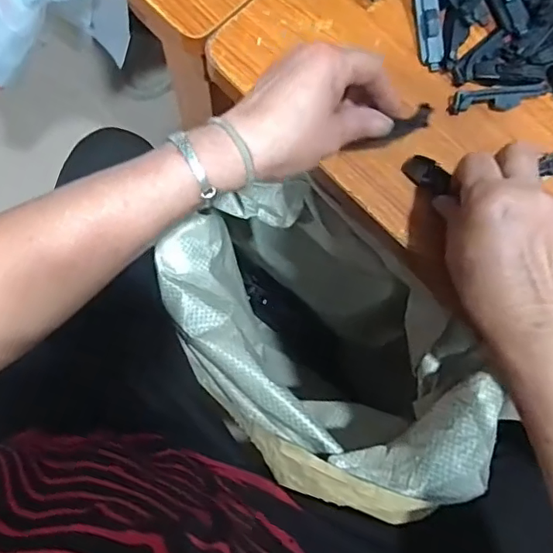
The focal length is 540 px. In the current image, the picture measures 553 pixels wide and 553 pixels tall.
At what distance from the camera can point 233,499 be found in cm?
42.2

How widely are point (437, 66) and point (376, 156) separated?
90 mm

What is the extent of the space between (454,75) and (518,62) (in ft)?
0.160

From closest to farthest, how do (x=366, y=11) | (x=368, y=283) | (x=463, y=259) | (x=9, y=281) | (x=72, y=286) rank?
1. (x=9, y=281)
2. (x=72, y=286)
3. (x=463, y=259)
4. (x=366, y=11)
5. (x=368, y=283)

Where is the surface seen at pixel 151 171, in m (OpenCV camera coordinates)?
(-0.073, -0.061, 0.303)

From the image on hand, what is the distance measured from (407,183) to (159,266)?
0.775 ft

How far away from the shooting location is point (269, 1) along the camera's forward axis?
1.383 feet

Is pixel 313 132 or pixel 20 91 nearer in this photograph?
pixel 313 132

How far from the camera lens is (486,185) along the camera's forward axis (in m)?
0.328

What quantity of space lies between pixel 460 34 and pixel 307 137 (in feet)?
0.617

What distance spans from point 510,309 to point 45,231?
0.866 feet

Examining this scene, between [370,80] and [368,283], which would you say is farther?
[368,283]

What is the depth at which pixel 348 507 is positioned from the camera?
0.488 m

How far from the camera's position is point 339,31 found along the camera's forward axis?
1.392ft

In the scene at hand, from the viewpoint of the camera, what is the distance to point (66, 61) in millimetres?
970

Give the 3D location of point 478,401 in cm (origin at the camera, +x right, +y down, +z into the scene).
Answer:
(16.5, 10.1, 47.1)

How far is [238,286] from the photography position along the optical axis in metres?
0.592

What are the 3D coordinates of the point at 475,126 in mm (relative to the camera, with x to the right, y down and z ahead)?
(153, -117, 420)

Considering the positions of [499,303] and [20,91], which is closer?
[499,303]

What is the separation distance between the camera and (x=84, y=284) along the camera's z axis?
306mm

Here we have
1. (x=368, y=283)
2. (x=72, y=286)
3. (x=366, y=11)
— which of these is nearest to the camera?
(x=72, y=286)

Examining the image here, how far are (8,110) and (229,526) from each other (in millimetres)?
934

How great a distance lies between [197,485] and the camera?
40.5 cm
